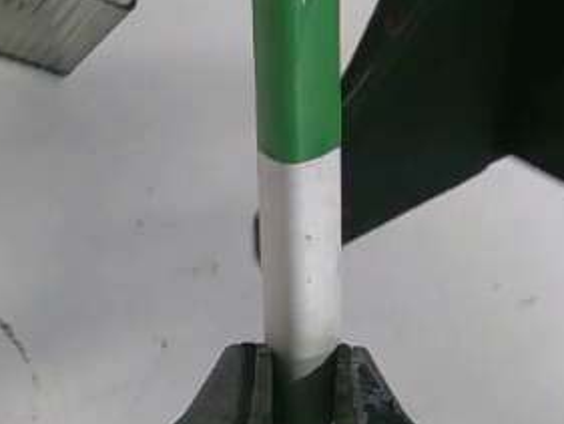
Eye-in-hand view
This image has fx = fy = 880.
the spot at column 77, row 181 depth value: 33 cm
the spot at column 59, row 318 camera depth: 30 cm
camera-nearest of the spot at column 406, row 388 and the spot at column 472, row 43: the spot at column 472, row 43
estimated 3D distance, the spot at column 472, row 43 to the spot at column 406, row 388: 23 cm
